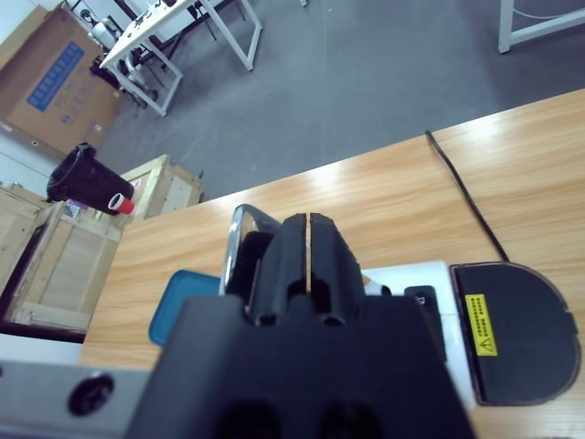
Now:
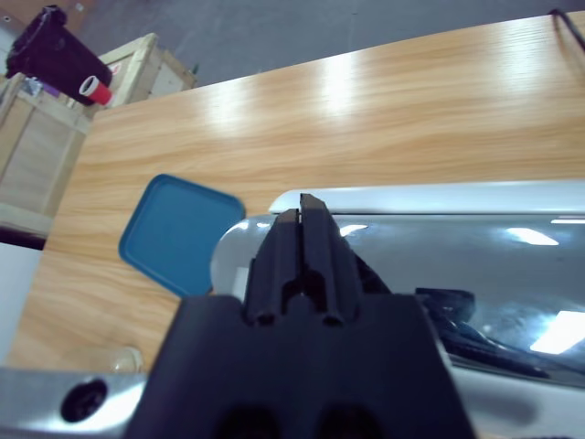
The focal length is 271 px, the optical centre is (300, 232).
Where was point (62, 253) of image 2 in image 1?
[100, 343]
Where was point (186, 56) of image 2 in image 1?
[191, 160]
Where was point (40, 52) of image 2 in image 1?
[76, 180]
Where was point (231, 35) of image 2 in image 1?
[228, 140]
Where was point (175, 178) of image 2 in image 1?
[192, 272]
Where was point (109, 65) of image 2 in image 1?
[130, 181]
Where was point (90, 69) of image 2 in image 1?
[116, 187]
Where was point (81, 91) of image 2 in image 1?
[110, 206]
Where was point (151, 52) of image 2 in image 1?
[164, 169]
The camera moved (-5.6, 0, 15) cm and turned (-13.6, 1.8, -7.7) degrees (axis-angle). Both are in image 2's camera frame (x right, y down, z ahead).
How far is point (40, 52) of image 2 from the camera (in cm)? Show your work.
Match in image 1: (76, 180)
Lens distortion: too large to triangulate
Depth ≈ 88.8 cm
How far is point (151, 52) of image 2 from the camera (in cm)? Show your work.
Match in image 1: (164, 169)
Lens distortion: small
With the camera's turn undone = (164, 169) rotated by (13.6, -1.8, 7.7) degrees = (154, 73)
Parallax in y = 73 - 52 = 21 px
Pixels from centre = 73 - 232 = -159 px
Depth = (focal length * move down - pixels from centre * move ahead) / parallax = (271 * 0 - (-159) * 15) / 21 = (0 - (-2385)) / 21 = 2385 / 21 = 113.6 cm
